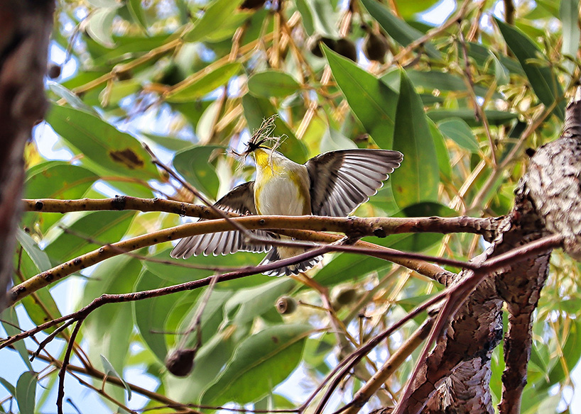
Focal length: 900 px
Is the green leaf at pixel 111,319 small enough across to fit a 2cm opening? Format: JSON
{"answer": false}
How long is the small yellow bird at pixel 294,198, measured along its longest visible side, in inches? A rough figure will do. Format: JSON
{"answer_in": 6}
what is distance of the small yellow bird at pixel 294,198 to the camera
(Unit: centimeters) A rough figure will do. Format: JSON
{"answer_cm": 59}
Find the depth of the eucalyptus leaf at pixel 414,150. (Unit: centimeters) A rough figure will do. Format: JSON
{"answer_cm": 50}
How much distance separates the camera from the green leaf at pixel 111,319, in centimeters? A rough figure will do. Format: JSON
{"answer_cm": 60}
